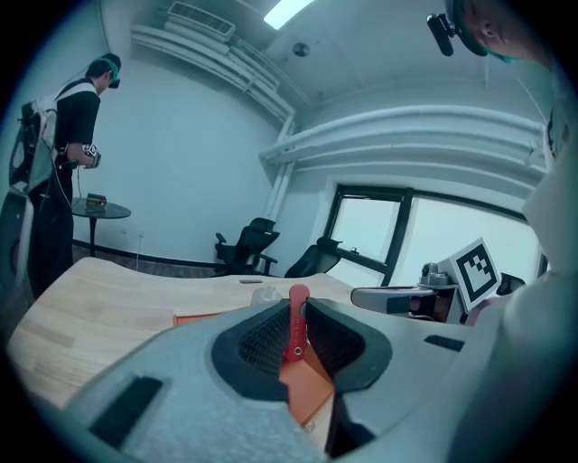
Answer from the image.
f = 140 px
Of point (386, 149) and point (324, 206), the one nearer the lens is point (386, 149).
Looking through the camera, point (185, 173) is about 144 cm away.
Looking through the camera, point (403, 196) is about 120 cm away.
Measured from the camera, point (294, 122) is 196 cm away.
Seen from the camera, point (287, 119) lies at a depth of 172 cm.
